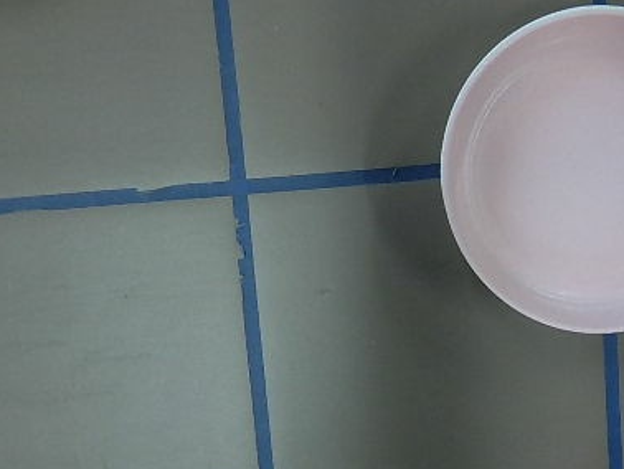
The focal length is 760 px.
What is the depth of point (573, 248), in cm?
51.5
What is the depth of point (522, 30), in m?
0.472
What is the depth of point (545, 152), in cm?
50.5
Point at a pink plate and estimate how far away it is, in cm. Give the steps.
Location: (598, 146)
Edges: (598, 7), (598, 331)
Size in pixels = 331 - 7 = 324 px
Actual size ≈ 20.8 cm
Depth = focal length × actual size / size in pixels = 760 × 20.8 / 324 = 48.8 cm
